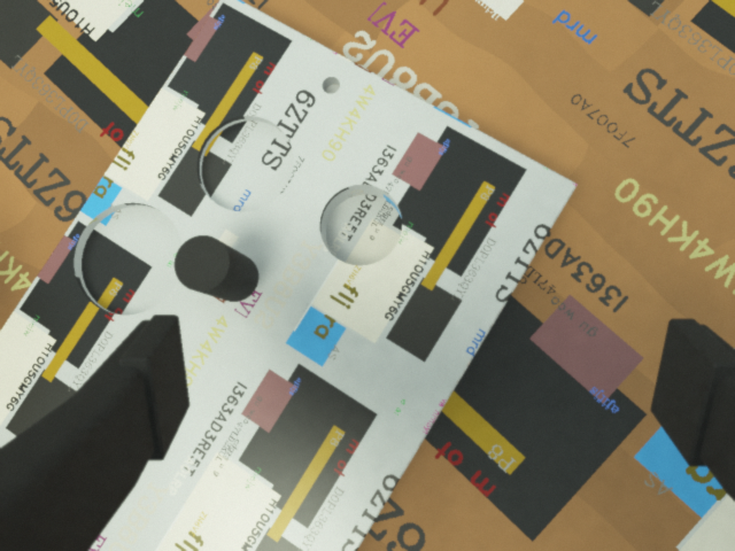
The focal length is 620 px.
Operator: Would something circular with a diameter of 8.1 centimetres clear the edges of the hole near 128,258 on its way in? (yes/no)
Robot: No.
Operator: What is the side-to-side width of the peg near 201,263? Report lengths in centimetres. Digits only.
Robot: 1.6
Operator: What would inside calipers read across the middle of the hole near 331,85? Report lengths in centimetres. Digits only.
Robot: 0.6
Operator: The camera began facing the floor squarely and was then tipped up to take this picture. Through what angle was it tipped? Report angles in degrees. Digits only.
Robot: 10
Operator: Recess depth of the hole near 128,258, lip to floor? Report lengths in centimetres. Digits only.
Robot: 0.4
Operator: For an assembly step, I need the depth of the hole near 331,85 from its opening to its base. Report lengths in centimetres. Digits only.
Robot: 0.6
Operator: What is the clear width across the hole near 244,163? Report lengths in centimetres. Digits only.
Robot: 3.3
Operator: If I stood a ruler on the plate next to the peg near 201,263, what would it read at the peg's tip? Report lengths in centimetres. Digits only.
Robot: 3.0
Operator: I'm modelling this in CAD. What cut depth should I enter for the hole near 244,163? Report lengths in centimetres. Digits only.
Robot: 0.4
